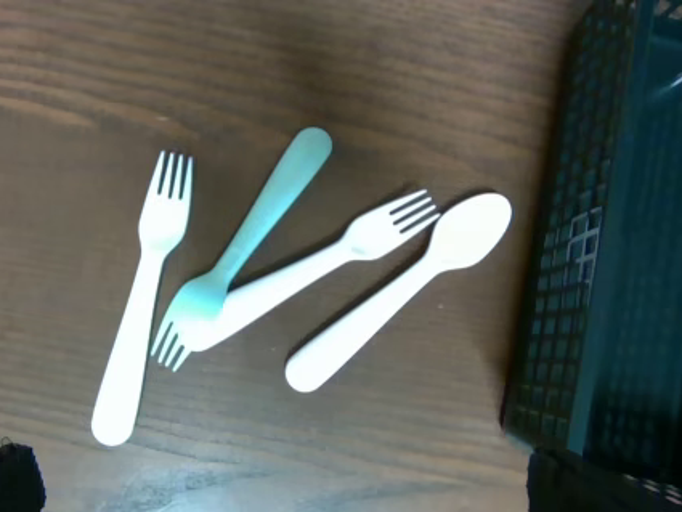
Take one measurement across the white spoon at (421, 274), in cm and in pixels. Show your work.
Physical size ≈ 16.3 cm
Opposite edges: (297, 390), (504, 198)
Size in pixels = √((504 - 297)² + (390 - 198)²) = 282 px
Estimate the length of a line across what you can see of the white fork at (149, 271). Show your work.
Physical size ≈ 16.5 cm
Opposite edges: (104, 443), (181, 156)
Size in pixels = √((181 - 104)² + (443 - 156)²) = 297 px
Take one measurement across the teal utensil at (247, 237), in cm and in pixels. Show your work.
Physical size ≈ 16.1 cm
Opposite edges: (157, 358), (325, 133)
Size in pixels = √((325 - 157)² + (358 - 133)²) = 281 px
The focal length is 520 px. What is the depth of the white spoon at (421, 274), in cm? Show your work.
Distance from the camera = focal length · physical size / size in pixels = 520 · 16.3 / 282 = 30.1 cm
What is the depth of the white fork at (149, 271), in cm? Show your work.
Distance from the camera = focal length · physical size / size in pixels = 520 · 16.5 / 297 = 28.9 cm
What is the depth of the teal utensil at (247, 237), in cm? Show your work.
Distance from the camera = focal length · physical size / size in pixels = 520 · 16.1 / 281 = 29.8 cm
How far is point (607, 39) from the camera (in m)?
0.274
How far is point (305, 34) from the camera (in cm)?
31.3
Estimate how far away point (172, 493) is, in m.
0.282
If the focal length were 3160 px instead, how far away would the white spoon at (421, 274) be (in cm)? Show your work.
Distance from the camera = focal length · physical size / size in pixels = 3160 · 16.3 / 282 = 182.7 cm
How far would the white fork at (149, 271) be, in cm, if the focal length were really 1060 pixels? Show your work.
Distance from the camera = focal length · physical size / size in pixels = 1060 · 16.5 / 297 = 58.9 cm
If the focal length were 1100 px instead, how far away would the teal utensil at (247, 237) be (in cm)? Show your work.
Distance from the camera = focal length · physical size / size in pixels = 1100 · 16.1 / 281 = 63.0 cm
